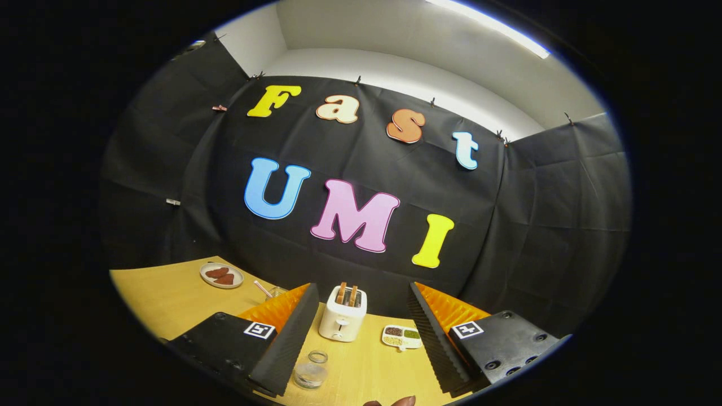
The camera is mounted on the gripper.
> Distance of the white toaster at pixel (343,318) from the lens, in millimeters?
414 mm
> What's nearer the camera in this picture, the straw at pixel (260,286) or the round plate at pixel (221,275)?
the straw
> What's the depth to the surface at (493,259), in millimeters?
804 mm
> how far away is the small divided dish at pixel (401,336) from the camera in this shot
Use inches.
20.0 in
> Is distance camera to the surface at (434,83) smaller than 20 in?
no
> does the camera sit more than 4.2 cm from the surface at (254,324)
yes
